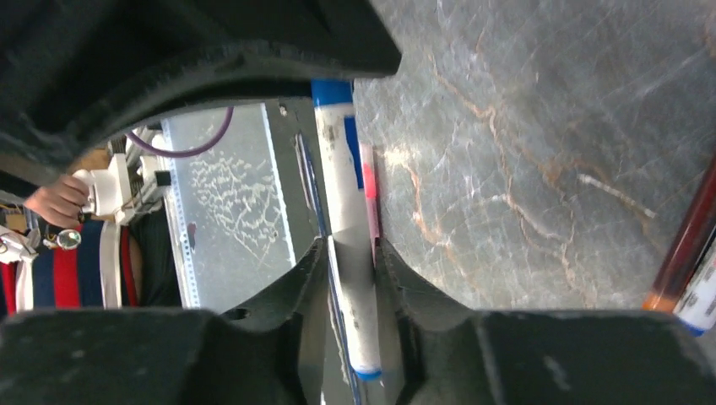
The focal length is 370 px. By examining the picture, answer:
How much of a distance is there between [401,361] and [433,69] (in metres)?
0.195

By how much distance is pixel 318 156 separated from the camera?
323 millimetres

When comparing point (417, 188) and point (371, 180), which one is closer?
point (417, 188)

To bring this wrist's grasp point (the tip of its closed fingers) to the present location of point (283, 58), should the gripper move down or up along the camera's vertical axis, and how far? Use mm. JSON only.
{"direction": "up", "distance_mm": 54}

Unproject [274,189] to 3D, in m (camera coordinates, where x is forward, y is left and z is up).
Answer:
(0.386, 0.086, 0.015)

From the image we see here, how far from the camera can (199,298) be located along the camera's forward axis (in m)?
0.620

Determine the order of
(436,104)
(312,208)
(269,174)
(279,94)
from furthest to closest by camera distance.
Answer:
(269,174)
(312,208)
(436,104)
(279,94)

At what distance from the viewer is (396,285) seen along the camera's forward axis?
9.4 centimetres

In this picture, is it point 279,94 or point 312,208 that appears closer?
point 279,94

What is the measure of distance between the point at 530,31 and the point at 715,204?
10.9 cm

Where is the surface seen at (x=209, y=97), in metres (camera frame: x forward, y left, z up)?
(0.104, 0.042, 0.030)

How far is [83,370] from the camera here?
0.031 m

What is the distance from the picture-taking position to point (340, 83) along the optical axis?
0.127 meters

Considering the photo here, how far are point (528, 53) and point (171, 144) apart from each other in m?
0.620

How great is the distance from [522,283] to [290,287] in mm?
154

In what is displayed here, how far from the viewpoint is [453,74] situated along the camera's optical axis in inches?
8.56

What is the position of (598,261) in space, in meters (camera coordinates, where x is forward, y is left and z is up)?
(0.171, -0.114, -0.027)

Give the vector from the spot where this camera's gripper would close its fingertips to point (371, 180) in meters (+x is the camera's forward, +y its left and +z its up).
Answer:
(0.125, -0.013, 0.034)

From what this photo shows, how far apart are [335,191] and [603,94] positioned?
12.9cm

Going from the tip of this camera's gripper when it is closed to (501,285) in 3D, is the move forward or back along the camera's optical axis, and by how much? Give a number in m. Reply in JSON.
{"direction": "forward", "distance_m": 0.060}

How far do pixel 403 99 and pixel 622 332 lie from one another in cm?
23.0

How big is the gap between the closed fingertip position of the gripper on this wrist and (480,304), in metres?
0.114

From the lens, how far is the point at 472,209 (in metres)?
0.219

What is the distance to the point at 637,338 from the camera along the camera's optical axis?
0.033 metres

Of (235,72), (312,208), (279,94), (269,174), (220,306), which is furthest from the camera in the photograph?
(220,306)

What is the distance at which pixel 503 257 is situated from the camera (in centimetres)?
20.7

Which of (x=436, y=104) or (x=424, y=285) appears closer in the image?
(x=424, y=285)
